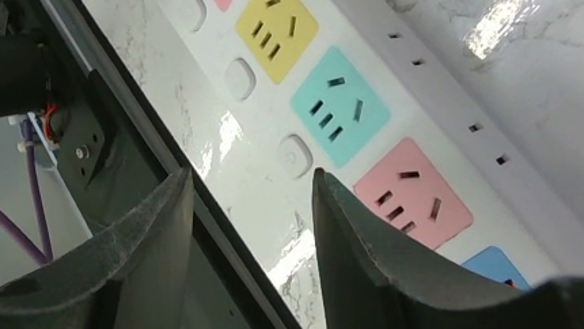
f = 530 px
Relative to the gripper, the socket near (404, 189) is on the right.
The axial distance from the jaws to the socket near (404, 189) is 1.5 centimetres.
